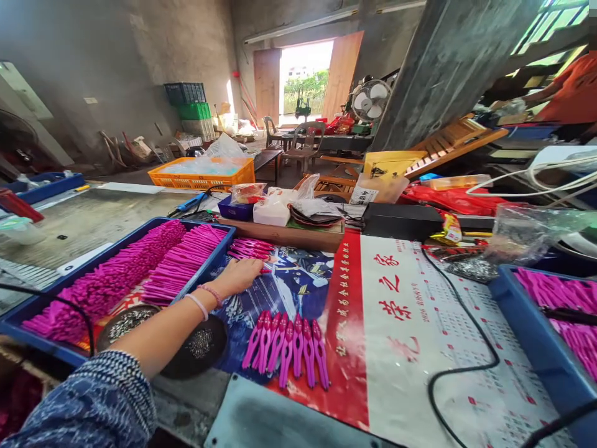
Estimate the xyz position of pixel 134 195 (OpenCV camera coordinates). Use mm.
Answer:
(-827, -193, 835)

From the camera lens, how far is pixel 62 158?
107.91 inches

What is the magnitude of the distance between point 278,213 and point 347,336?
346mm

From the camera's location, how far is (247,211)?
1.643 ft

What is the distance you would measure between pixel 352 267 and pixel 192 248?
0.405 metres

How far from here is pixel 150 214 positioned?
2.229ft

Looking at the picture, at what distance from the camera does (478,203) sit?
786mm

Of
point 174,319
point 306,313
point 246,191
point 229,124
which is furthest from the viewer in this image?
point 229,124

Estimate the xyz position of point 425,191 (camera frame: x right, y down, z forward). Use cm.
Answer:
(44.8, -15.9, 85.0)

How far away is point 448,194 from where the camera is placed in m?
0.799

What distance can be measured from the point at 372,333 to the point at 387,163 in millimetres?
692

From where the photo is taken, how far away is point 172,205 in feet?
2.476

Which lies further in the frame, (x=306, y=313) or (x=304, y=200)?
(x=304, y=200)

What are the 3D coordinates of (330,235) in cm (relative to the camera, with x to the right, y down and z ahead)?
(7.4, 3.9, 51.7)

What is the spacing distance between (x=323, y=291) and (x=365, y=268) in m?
0.143

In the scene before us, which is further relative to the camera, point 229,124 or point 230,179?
point 229,124

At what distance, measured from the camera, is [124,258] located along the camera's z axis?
1.267 feet

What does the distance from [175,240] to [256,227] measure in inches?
9.89

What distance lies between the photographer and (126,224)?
611 millimetres

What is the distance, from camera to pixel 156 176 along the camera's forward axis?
887 millimetres

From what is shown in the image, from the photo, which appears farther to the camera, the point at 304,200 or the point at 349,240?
the point at 349,240

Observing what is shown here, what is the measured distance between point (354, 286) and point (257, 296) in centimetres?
22.2

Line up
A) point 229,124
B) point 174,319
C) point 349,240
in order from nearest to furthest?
1. point 174,319
2. point 349,240
3. point 229,124
